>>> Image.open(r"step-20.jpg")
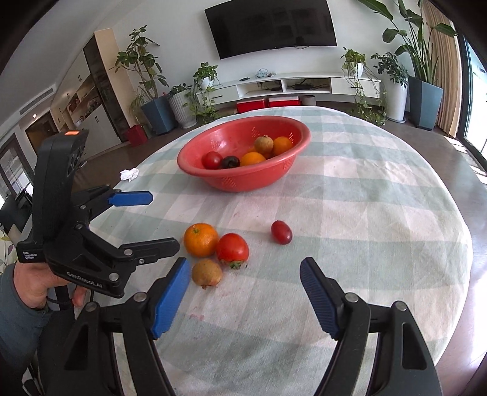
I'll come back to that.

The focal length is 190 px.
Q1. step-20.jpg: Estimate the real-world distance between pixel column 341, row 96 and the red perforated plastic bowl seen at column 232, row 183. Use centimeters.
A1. 225.8

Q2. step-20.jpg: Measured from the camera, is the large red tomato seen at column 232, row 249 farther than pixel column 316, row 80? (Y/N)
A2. N.

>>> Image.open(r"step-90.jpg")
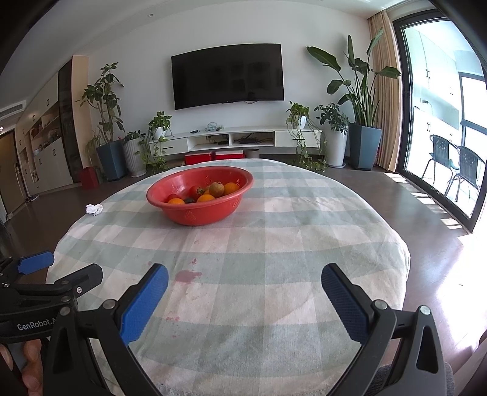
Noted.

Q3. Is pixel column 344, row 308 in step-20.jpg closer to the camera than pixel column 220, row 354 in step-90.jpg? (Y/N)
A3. Y.

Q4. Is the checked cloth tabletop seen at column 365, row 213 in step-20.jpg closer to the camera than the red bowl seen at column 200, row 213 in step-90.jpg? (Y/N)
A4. Y.

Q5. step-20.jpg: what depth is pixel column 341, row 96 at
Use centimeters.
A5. 165.2

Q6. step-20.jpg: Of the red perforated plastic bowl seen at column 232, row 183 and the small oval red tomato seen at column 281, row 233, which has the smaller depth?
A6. small oval red tomato

